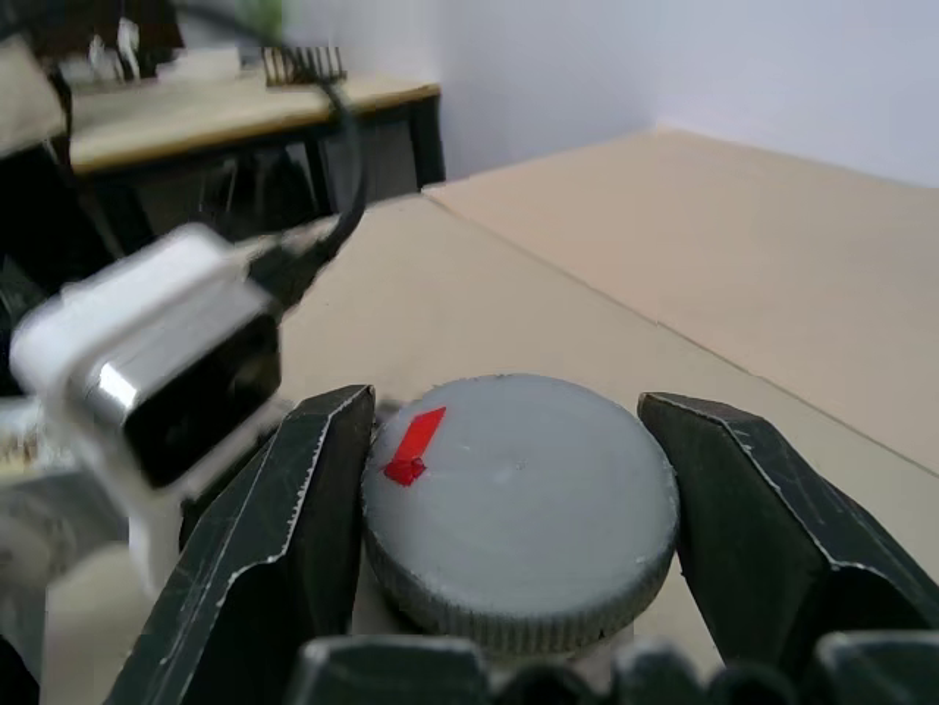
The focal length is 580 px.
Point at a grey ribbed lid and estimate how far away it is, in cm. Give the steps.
Location: (525, 542)
Endpoints: (364, 514), (677, 514)
Size in the image = 677 - 364 = 313 px
True size ≈ 4.4 cm
Depth = focal length · true size / size in the image = 580 · 4.4 / 313 = 8.2 cm
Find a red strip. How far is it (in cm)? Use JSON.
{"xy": [405, 466], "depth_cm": 8.6}
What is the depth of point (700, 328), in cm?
41.7
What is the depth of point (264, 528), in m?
0.06
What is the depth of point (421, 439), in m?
0.09
